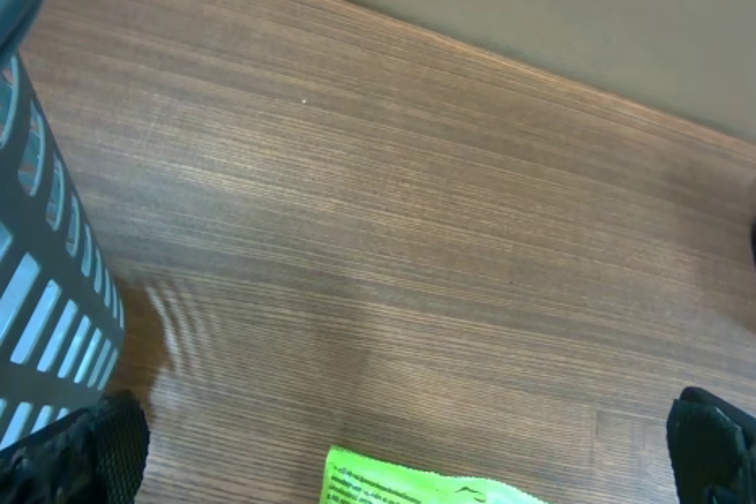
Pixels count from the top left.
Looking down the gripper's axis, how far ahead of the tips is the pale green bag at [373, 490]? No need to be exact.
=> roughly 5 inches
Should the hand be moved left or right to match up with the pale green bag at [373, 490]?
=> left
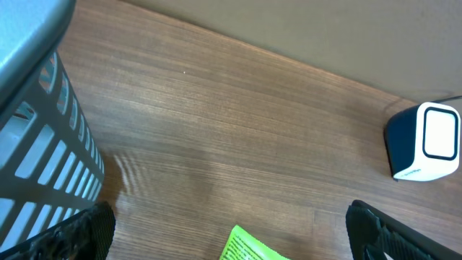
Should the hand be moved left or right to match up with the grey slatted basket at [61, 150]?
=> left
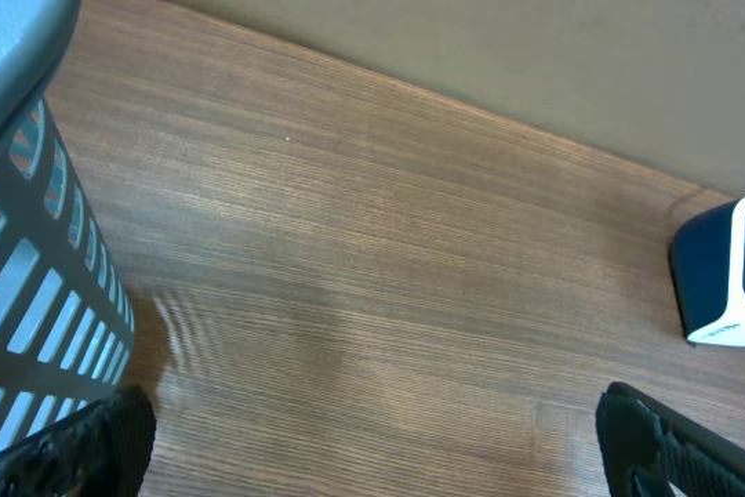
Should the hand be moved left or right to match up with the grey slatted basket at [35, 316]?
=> left
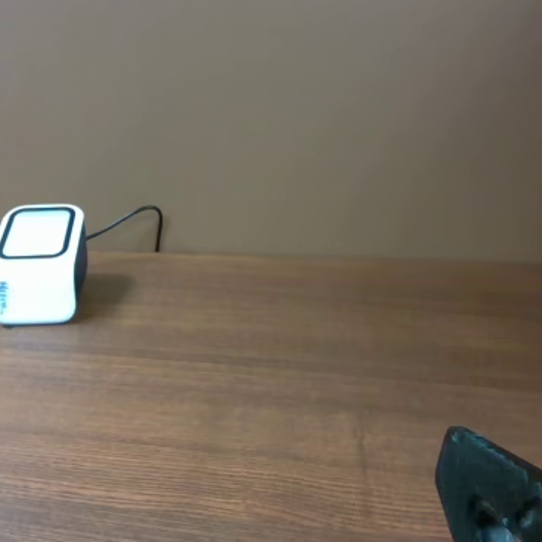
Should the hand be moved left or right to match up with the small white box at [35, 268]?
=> left
